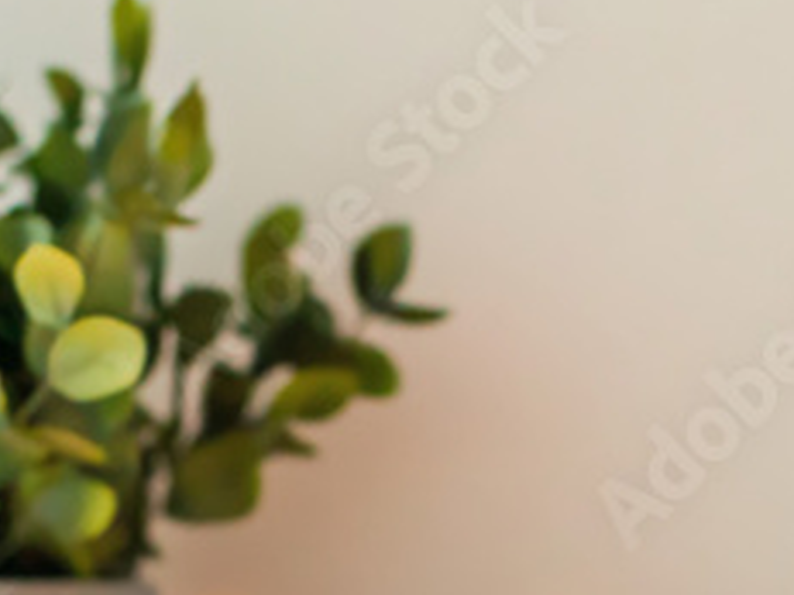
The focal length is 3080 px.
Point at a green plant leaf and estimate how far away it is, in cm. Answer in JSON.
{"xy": [183, 149], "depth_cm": 87.7}
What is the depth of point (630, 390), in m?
1.00
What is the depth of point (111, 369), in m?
0.83
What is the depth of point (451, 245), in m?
1.01
